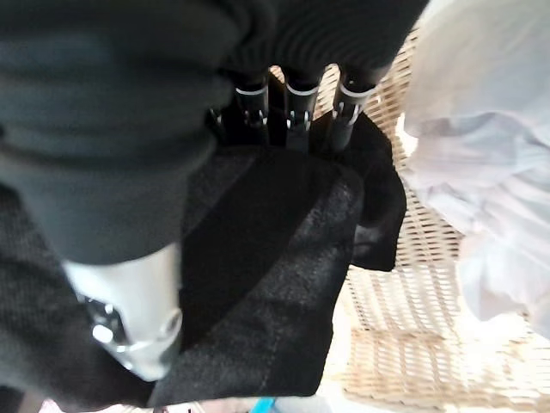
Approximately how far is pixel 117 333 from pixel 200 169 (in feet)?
0.19

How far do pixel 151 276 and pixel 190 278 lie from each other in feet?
0.11

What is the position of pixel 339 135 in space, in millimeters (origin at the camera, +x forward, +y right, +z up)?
(132, 37, 41)

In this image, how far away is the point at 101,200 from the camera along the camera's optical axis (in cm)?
5.6

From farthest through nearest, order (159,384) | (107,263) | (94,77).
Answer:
(159,384)
(107,263)
(94,77)

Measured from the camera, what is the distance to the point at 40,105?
0.04 meters

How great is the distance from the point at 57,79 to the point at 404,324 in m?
0.33

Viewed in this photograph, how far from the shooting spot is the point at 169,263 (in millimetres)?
73

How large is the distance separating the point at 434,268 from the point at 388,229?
11.5 cm

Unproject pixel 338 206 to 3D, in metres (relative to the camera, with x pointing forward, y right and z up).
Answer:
(0.118, 0.033, 0.005)

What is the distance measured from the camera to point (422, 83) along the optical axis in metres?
0.19

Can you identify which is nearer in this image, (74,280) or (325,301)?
(74,280)

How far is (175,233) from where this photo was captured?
0.07 meters

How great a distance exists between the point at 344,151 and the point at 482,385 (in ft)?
0.77

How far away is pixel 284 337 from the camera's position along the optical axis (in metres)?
0.11

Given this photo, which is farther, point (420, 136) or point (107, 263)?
point (420, 136)

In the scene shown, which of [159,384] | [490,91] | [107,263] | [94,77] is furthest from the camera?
[490,91]

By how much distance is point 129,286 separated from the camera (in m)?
0.07

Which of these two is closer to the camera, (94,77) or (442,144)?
(94,77)

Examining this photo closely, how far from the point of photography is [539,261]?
164mm

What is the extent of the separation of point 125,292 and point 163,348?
0.03m

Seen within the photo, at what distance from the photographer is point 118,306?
0.07 metres

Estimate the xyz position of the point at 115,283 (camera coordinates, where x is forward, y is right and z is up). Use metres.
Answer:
(0.069, -0.037, -0.016)
